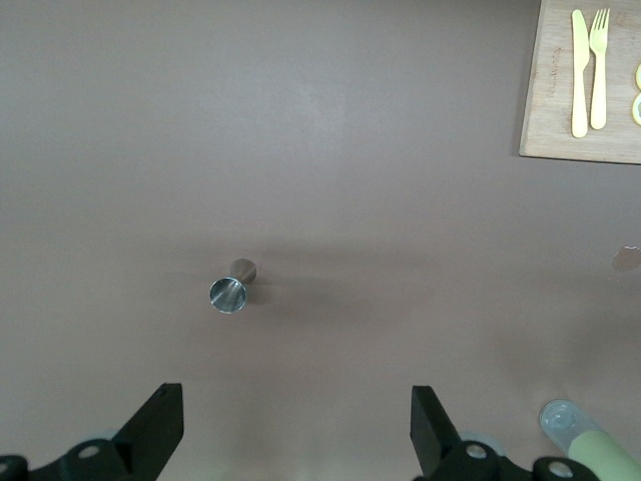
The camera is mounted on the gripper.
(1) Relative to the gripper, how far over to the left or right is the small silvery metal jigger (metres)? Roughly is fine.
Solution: 0.12 m to the left.
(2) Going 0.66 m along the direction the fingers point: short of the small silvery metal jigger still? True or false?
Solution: False.
